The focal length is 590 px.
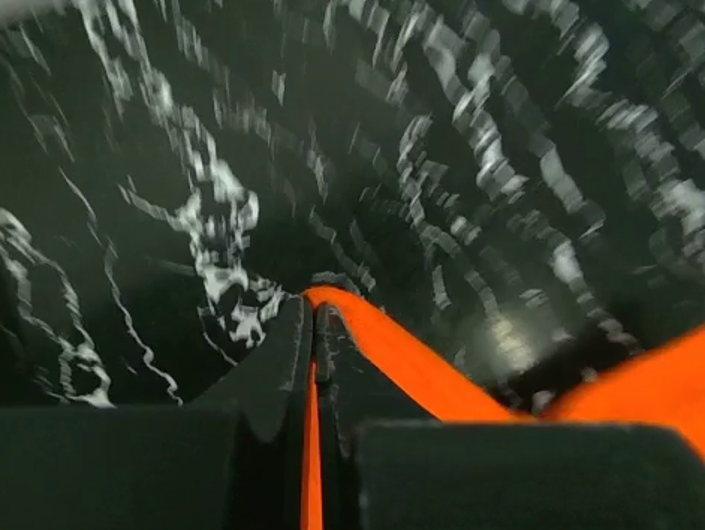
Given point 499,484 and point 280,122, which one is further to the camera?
point 280,122

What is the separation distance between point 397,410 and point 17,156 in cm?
37.7

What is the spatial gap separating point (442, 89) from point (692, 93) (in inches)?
8.90

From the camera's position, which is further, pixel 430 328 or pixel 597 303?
pixel 597 303

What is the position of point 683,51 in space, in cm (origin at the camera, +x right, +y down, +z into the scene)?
(28.9, -18.7, 51.4)

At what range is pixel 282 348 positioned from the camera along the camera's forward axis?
11.4 centimetres

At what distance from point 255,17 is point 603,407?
37.6 cm

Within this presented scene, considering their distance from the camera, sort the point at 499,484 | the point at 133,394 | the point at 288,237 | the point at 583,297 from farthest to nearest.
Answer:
the point at 583,297 > the point at 288,237 > the point at 133,394 > the point at 499,484

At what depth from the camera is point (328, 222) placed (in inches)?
15.92

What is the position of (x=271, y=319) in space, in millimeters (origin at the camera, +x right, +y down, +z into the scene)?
(-53, 35, 379)

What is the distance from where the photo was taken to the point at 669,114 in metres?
0.492

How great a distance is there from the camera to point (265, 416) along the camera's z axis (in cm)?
8.0

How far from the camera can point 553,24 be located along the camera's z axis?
0.492 m

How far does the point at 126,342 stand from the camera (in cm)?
35.6

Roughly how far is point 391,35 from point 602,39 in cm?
18.8

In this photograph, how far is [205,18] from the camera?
1.400 ft

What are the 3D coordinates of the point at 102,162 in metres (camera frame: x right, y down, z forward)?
(-0.168, -0.069, 0.382)

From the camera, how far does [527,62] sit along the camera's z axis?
1.563 feet

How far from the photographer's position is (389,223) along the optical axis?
0.414m

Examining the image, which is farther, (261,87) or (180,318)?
(261,87)

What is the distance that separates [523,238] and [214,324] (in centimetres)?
22.9

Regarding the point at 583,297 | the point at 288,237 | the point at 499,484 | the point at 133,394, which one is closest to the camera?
the point at 499,484

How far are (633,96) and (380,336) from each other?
0.304 meters
